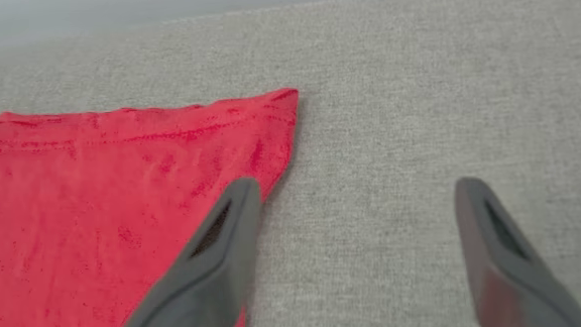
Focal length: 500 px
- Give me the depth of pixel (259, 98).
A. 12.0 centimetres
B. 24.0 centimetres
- B
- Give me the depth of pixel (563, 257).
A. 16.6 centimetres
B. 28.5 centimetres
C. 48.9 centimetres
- A
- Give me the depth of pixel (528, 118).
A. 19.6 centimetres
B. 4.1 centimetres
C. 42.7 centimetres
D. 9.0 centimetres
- A
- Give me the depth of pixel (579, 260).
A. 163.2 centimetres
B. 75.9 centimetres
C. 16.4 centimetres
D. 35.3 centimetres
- C
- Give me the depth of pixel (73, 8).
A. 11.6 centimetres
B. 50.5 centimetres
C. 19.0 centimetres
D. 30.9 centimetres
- B
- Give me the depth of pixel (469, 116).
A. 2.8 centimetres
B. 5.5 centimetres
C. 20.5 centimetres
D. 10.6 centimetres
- C
